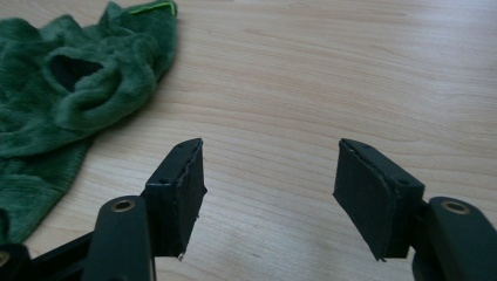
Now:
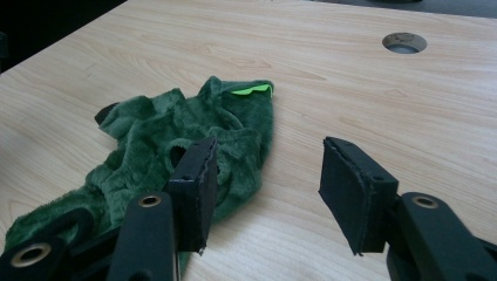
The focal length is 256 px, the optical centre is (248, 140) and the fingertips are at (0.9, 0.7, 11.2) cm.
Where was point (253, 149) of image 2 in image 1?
[145, 49]
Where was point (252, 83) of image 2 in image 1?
[153, 3]
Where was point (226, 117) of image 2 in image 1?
[122, 32]
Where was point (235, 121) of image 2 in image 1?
[130, 33]
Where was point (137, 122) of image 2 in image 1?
[11, 42]
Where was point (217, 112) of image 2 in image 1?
[113, 32]
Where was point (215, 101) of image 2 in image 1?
[112, 23]
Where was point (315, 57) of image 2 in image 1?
out of view
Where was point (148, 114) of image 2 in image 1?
[28, 37]
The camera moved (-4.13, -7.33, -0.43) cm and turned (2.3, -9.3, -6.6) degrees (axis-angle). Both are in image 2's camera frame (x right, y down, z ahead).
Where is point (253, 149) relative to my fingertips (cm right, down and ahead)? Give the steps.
Same point in image 1: (145, 49)
Lens distortion: small
Without the rotation = (145, 49) rotated by (-2.3, 9.3, 6.6) degrees = (201, 56)
Disparity in y = 56 - 149 = -93 px
Pixels from centre = 56 - 140 = -84 px
Depth = (focal length * move down - pixels from centre * move ahead) / disparity = (256 * (-7.33) - (-84) * (-0.43)) / (-93) = (-1876.48 - 36.12) / (-93) = -1912.6 / (-93) = 20.6 cm
Right of the camera = (x - centre x) * depth / focal length = (253 - 248) * 20.6 / 256 = 0.4 cm
Down from the camera = (y - centre y) * depth / focal length = (149 - 140) * 20.6 / 256 = 0.7 cm
Offset = (right, down, depth) - fingertips = (0.4, 0.7, 20.6) - (0.9, 0.7, 11.2) = (-0.5, 0.0, 9.4) cm
If I closed now, would that point be between the fingertips? no
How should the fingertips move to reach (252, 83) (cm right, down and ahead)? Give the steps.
Same point in image 1: (153, 3)
Lens distortion: small
Without the rotation = (153, 3) rotated by (-2.3, 9.3, 6.6) degrees = (214, 14)
Disparity in y = 14 - 83 = -69 px
Pixels from centre = 14 - 140 = -126 px
Depth = (focal length * move down - pixels from centre * move ahead) / disparity = (256 * (-7.33) - (-126) * (-0.43)) / (-69) = (-1876.48 - 54.18) / (-69) = -1930.66 / (-69) = 28.0 cm
Right of the camera = (x - centre x) * depth / focal length = (252 - 248) * 28.0 / 256 = 0.4 cm
Down from the camera = (y - centre y) * depth / focal length = (83 - 140) * 28.0 / 256 = -6.2 cm
Offset = (right, down, depth) - fingertips = (0.4, -6.2, 28.0) - (0.9, 0.7, 11.2) = (-0.5, -6.9, 16.8) cm
If I closed now, would that point be between the fingertips? no
